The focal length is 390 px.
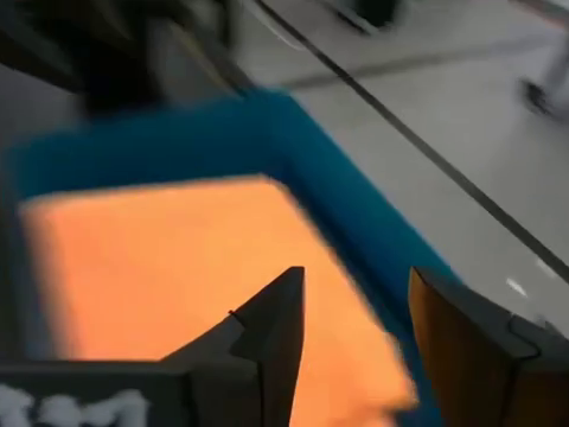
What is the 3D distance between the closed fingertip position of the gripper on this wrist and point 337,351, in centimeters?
7.0

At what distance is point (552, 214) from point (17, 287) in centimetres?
192.5

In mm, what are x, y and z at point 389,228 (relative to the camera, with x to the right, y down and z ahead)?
(68, 10, 245)

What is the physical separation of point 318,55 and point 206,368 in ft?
9.134

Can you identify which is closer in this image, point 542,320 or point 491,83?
point 542,320

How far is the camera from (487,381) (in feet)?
0.207

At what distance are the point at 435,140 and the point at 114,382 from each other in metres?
2.098

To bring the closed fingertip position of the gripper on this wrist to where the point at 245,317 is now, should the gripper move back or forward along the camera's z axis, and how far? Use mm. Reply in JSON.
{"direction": "back", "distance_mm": 33}

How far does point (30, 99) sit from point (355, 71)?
7.602 ft

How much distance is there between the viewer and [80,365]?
0.038m

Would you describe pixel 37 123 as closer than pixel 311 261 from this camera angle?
No

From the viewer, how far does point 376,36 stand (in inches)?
107.88

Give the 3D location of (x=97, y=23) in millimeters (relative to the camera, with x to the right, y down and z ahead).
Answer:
(-94, -97, 203)

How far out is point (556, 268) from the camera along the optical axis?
1409 mm

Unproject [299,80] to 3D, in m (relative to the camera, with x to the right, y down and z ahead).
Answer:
(0.093, -0.797, 2.304)

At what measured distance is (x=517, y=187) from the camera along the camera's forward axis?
1713 millimetres

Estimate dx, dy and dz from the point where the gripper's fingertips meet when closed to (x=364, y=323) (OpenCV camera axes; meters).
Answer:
(0.017, 0.032, 0.069)

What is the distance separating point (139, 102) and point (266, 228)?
0.754ft

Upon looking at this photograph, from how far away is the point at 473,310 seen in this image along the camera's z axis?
73 millimetres

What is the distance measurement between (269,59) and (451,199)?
4.843ft

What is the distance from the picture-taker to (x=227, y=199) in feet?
0.815

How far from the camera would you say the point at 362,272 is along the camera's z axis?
271 mm

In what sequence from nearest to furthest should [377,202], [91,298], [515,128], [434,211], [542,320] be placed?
[91,298], [377,202], [542,320], [434,211], [515,128]

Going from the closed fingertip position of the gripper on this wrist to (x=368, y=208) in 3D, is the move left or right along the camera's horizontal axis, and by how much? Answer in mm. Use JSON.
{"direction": "right", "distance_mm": 38}

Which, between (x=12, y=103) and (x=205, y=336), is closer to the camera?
(x=205, y=336)

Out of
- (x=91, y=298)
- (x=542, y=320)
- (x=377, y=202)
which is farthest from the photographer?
(x=542, y=320)

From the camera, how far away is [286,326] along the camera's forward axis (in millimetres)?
77
